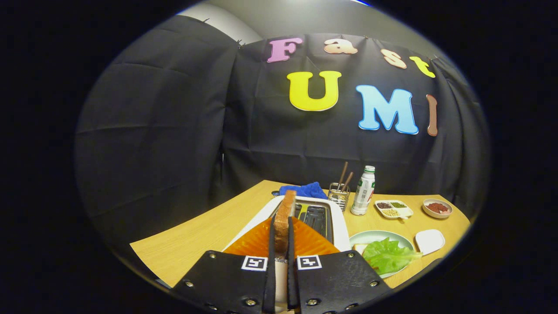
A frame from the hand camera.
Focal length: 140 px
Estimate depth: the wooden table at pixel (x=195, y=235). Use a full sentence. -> The range from the camera to the wooden table at pixel (x=195, y=235) is 0.281 metres.
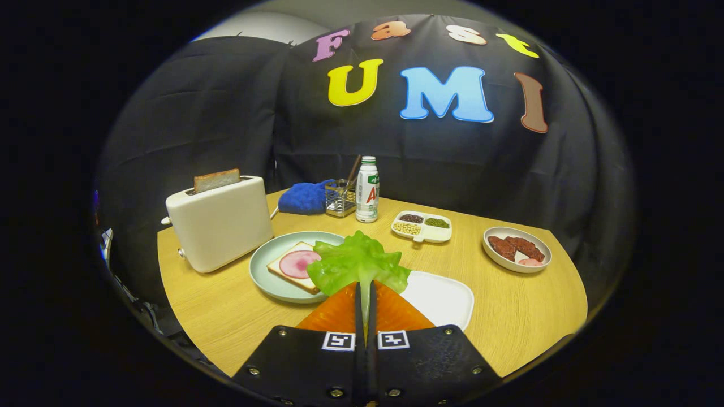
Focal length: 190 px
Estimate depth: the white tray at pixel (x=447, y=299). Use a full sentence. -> The range from the camera to the white tray at pixel (x=447, y=299) is 0.234 metres.
